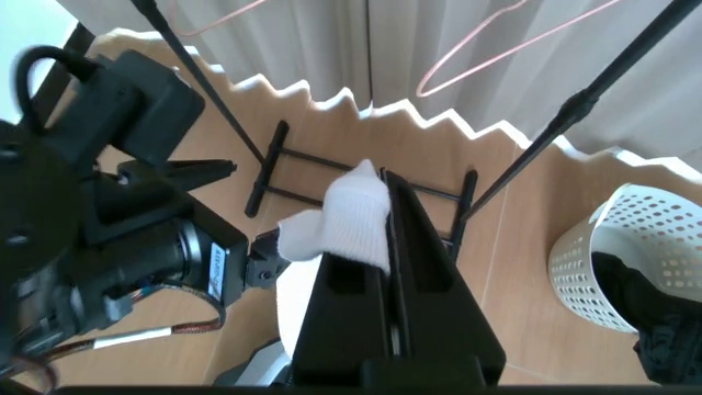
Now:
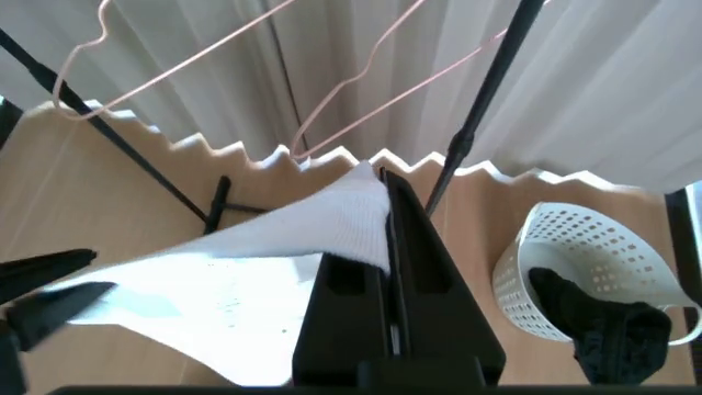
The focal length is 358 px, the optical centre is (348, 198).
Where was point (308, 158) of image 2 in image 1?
[370, 107]
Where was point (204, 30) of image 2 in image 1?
out of view
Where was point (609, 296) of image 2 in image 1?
[682, 293]
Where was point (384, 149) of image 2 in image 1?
[450, 110]
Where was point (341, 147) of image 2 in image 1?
[406, 100]
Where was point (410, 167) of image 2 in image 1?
[475, 133]
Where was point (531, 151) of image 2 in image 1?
[619, 129]
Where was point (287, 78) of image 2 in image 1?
[368, 20]
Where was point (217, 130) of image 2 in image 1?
[284, 68]
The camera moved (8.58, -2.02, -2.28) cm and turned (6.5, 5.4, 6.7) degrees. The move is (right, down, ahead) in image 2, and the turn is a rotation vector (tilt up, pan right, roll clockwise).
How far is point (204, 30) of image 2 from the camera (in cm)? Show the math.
In image 1: out of view, so can't triangulate
Depth ~ 90.9 cm
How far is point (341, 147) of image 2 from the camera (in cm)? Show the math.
In image 1: (406, 100)
Lens distortion: small
Without the rotation = (406, 100) rotated by (-6.5, -5.4, -6.7) degrees = (362, 139)
Shift in x = 362 - 341 = 21 px
Pixels from centre = 362 - 348 = 14 px
Depth = (focal length * move right - pixels from centre * move ahead) / shift = (358 * 8.58 - 14 * (-2.28)) / 21 = (3071.64 - (-31.92)) / 21 = 3103.56 / 21 = 147.8 cm
